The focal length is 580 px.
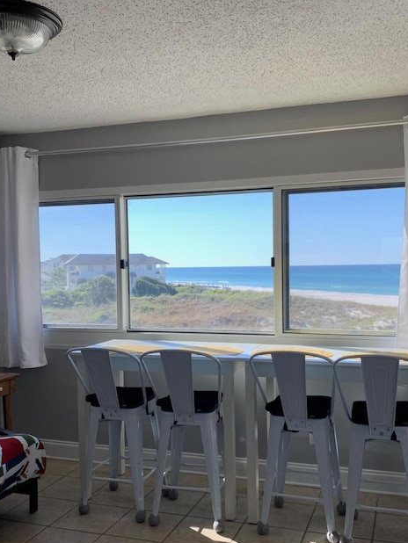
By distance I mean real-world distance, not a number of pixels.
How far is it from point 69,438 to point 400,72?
3423 millimetres

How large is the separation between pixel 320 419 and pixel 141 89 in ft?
7.06

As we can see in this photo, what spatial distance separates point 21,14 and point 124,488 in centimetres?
288

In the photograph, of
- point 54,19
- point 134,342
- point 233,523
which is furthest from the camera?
point 134,342

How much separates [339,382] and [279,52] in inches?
77.1

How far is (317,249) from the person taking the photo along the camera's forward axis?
3.95 m

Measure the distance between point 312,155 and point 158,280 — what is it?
145 cm

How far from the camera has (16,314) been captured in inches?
175

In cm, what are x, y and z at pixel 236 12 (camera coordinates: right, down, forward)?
(14, -107, 246)

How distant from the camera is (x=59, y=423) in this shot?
4501 millimetres

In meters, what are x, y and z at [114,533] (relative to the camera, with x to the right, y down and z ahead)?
(-0.49, 1.45, 3.17)

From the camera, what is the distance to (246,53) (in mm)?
2929

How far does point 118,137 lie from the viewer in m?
4.34

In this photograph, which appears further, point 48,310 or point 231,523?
point 48,310

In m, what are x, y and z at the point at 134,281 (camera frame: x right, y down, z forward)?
(-0.53, 0.08, 4.47)

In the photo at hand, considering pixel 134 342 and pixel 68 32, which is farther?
pixel 134 342

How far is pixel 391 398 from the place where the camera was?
9.53 ft

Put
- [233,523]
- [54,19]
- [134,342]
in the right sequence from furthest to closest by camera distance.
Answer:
[134,342] → [233,523] → [54,19]

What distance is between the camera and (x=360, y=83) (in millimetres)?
3423

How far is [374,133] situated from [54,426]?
3167 millimetres

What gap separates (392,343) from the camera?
147 inches

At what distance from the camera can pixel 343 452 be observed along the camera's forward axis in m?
3.81
